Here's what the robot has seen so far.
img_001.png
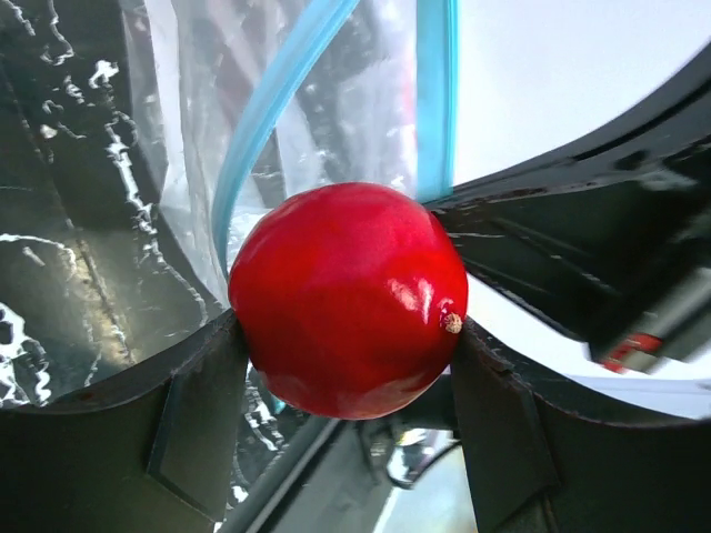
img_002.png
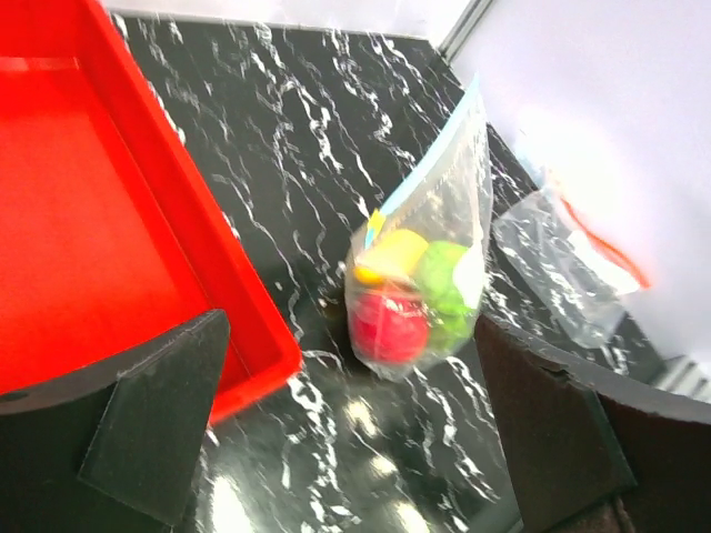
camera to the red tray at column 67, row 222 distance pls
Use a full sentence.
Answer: The distance between the lens and the red tray at column 67, row 222 is 15.0 inches.
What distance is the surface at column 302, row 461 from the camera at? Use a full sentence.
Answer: The camera sees the surface at column 302, row 461 at a depth of 14.6 inches.
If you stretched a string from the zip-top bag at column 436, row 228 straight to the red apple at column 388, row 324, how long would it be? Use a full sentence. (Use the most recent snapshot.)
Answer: The distance separating the zip-top bag at column 436, row 228 and the red apple at column 388, row 324 is roughly 3.7 inches.
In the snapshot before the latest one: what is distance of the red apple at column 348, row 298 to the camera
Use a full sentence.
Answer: The camera depth at the red apple at column 348, row 298 is 4.4 inches.
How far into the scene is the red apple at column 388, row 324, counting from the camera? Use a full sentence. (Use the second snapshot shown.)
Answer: The red apple at column 388, row 324 lies at roughly 15.2 inches from the camera.
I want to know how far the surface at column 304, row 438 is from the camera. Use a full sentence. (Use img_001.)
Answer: Measured from the camera, the surface at column 304, row 438 is 14.5 inches away.
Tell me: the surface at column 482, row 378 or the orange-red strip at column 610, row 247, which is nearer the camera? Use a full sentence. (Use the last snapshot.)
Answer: Of the orange-red strip at column 610, row 247 and the surface at column 482, row 378, the one nearer the lens is the surface at column 482, row 378.
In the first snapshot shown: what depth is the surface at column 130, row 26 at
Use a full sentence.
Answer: Seen from the camera, the surface at column 130, row 26 lies at a depth of 10.4 inches.
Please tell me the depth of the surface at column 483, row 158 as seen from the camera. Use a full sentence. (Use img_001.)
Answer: The camera's distance to the surface at column 483, row 158 comes out to 26.8 inches.
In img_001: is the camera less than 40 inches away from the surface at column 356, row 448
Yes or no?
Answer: Yes.
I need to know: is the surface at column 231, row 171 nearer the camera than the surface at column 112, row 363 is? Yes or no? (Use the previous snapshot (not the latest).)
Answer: Yes.
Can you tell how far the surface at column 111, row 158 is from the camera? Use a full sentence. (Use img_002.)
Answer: The estimated depth of the surface at column 111, row 158 from the camera is 16.9 inches.
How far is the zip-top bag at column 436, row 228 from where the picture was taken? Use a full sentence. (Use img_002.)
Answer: The depth of the zip-top bag at column 436, row 228 is 14.4 inches.
